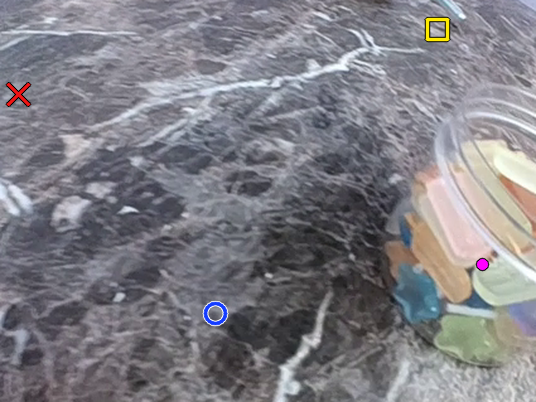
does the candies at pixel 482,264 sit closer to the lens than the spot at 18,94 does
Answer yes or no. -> yes
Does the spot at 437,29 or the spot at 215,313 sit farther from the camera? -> the spot at 437,29
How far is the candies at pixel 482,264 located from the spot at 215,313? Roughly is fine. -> 82 mm
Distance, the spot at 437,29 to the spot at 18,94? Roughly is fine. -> 309 mm
